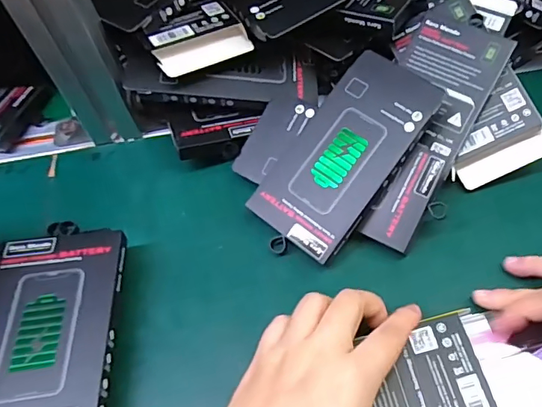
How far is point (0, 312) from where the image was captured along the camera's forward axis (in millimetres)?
321

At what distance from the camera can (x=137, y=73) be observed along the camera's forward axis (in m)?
0.397

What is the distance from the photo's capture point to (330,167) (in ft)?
1.126

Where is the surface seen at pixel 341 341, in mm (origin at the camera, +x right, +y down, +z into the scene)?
(40, 76, 260)

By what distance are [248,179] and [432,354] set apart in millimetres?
188

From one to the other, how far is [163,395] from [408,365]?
0.484 ft

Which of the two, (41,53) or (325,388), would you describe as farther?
(41,53)

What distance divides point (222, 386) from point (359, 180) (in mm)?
161

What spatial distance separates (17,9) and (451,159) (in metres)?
0.312

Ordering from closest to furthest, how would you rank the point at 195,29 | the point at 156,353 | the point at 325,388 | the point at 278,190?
1. the point at 325,388
2. the point at 156,353
3. the point at 278,190
4. the point at 195,29

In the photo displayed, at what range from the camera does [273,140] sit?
381 millimetres

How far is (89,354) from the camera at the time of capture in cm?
30.0

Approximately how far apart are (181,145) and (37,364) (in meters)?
0.173

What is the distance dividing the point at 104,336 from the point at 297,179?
0.524ft

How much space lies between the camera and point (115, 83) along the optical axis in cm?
39.1

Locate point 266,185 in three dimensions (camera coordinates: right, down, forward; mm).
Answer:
(-1, -14, 362)

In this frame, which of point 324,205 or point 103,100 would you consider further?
point 103,100

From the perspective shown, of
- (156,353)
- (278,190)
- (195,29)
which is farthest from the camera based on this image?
(195,29)

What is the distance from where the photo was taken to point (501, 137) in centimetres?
34.2

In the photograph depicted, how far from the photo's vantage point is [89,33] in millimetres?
359

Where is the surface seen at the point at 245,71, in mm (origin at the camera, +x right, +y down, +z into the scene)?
(-19, -112, 406)

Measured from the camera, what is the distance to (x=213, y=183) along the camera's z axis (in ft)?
1.286

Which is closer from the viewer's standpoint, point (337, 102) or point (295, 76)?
point (337, 102)
